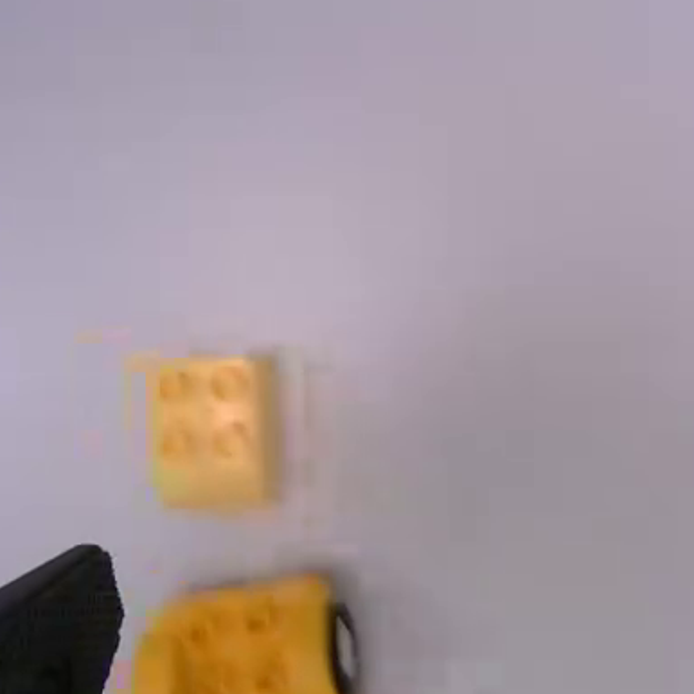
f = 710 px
If objects in the photo were listed from top to bottom, which of the yellow vehicle or the studded yellow brick seen at (216, 432) would come earlier?
the studded yellow brick

Moving the studded yellow brick seen at (216, 432) the greatest distance sideways to touch a side border, which border, right or left, would it touch?
right

Camera's-eye view: which sideways move, left or right, would risk hitting the yellow vehicle?
left

